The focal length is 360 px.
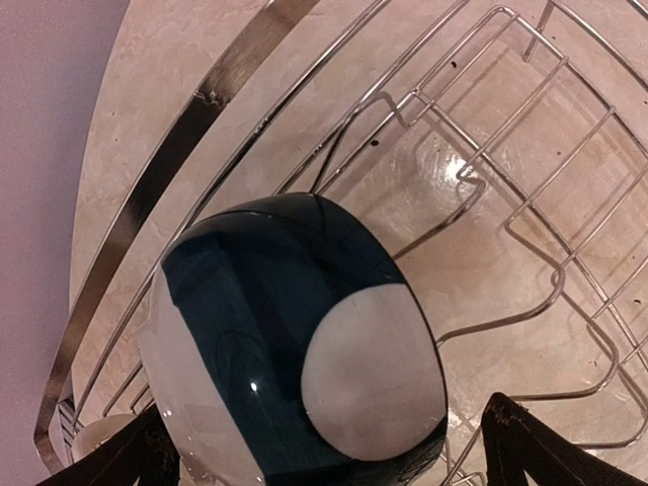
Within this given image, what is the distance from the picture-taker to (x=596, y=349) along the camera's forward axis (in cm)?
14.7

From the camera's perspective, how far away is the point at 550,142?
149 mm

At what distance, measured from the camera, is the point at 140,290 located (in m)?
0.255

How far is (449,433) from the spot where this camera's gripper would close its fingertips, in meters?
0.125

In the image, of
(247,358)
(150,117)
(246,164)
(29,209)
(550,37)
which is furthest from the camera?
(29,209)

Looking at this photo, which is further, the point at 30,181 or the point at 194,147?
the point at 30,181

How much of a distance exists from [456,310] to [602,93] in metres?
0.141

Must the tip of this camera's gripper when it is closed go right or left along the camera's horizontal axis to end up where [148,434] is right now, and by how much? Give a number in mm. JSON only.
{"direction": "left", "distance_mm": 48}

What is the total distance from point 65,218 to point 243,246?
1.101 feet

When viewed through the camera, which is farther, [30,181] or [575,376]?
[30,181]

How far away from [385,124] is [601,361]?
0.176 meters

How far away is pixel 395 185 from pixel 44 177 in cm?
32.0

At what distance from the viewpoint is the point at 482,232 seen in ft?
0.546

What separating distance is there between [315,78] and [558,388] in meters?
0.221

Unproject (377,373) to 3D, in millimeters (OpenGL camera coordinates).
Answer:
(11, -28, -73)

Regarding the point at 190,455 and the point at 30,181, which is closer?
the point at 190,455

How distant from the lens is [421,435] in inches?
2.89

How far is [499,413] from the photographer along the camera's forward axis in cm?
8.4

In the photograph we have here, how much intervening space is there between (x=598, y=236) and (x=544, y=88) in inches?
3.14

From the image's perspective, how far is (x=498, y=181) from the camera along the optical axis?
0.161 meters

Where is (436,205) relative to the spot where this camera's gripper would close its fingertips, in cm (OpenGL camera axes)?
(5.5, 7.0, -7.9)

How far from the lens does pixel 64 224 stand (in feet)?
0.994

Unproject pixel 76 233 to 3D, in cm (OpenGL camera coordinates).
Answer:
(-23.9, 1.0, -28.6)

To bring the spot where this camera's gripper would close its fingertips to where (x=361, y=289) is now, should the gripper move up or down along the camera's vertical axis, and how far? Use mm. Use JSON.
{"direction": "up", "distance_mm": 41}

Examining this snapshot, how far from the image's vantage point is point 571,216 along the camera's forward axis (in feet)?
0.488

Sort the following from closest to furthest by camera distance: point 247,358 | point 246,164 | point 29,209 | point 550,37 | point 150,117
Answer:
point 247,358
point 550,37
point 246,164
point 150,117
point 29,209

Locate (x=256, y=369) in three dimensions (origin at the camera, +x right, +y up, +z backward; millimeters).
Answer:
(-14, -25, -68)
